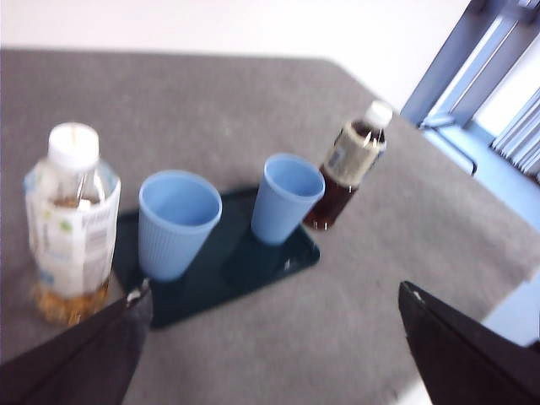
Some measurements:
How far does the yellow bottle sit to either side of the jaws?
14.7 cm to the left
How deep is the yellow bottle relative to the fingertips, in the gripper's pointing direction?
about 14.7 cm
